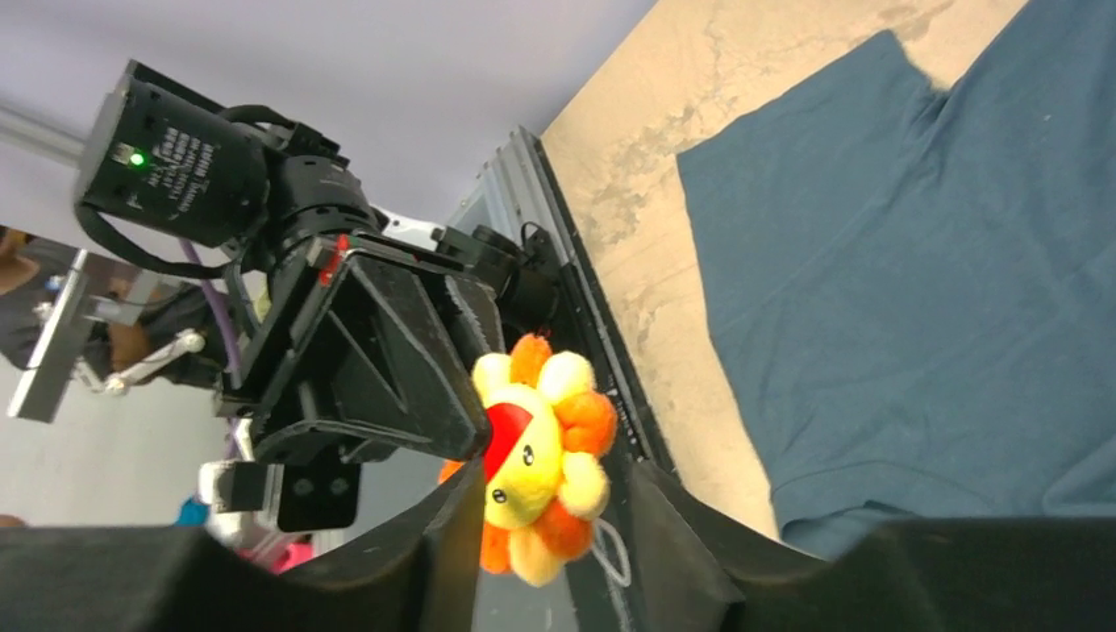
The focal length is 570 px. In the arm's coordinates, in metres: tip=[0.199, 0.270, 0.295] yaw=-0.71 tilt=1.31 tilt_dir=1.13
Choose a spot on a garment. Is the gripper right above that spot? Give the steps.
Garment: pixel (900, 204)
Where the gripper would land: (562, 465)
Offset right in the picture ≈ 0.053 m
Offset up in the picture ≈ 0.209 m
Picture right, in the arm's axes = (cos(yaw), sin(yaw)) = (cos(-0.71), sin(-0.71)) = (0.758, -0.652)
Picture up, in the arm's axes = (-sin(yaw), cos(yaw)) = (0.652, 0.758)
Move = offset right * picture right + offset up * picture up = 0.053 * (0.758, -0.652) + 0.209 * (0.652, 0.758) = (0.176, 0.124) m
New position = tip + move = (0.199, 0.270) + (0.176, 0.124) = (0.375, 0.394) m
Length of the move = sqrt(0.176^2 + 0.124^2) = 0.215 m
Lined up (within 0.02 m)? 0.215 >= 0.02, so no
